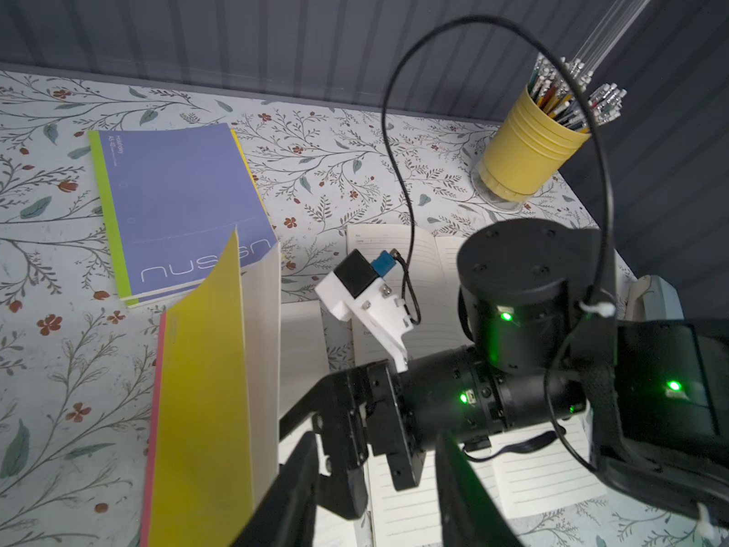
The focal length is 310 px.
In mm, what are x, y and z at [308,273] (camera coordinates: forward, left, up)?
(367, 65, 0)

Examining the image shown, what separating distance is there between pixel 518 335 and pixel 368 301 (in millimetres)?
113

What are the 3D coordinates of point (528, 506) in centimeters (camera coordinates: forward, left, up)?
(29.9, -16.3, -21.7)

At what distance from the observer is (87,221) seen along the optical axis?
326mm

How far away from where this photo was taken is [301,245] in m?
0.384

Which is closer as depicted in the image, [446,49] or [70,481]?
[70,481]

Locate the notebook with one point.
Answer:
(204,402)

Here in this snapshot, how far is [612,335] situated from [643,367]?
5.0 cm

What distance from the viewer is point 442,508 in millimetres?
82

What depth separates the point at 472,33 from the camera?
54.9 centimetres

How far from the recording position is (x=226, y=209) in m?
0.358

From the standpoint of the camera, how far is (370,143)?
1.712 ft

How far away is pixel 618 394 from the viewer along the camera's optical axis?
5.88 inches

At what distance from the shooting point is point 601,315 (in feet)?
0.386

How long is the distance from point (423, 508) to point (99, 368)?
0.990 feet

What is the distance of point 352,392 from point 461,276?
8.3cm

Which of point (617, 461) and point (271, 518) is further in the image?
point (617, 461)

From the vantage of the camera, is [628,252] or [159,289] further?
[628,252]
